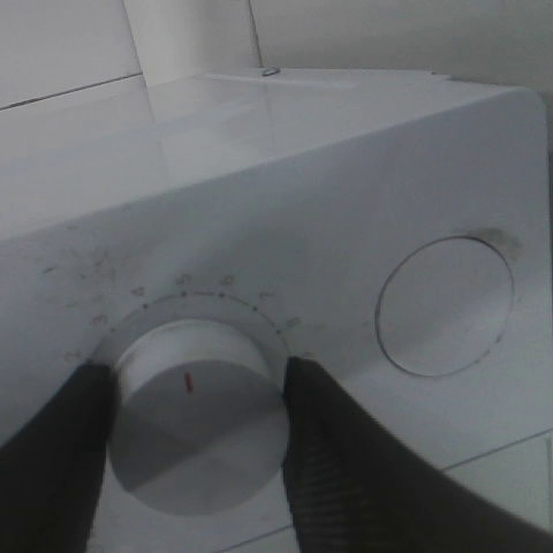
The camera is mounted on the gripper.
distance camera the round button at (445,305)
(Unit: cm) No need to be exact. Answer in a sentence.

The round button at (445,305) sits 13 centimetres from the camera.

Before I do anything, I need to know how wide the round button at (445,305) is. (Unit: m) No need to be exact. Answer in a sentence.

The round button at (445,305) is approximately 0.03 metres in width.

